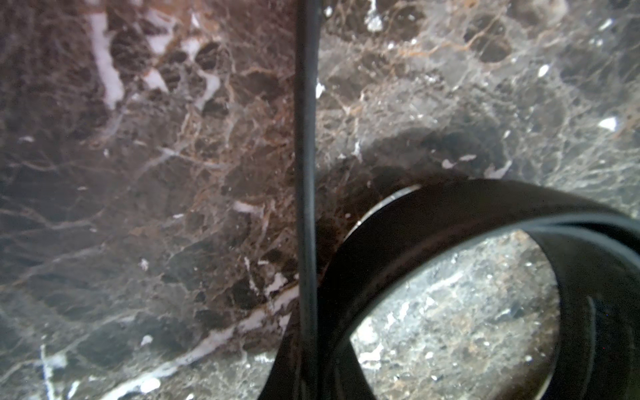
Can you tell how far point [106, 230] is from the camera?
8 cm

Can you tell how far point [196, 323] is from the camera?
9 cm

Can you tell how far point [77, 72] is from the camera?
7 cm

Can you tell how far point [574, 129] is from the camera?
9 cm

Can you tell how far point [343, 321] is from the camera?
7 cm

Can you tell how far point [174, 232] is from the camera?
8 cm

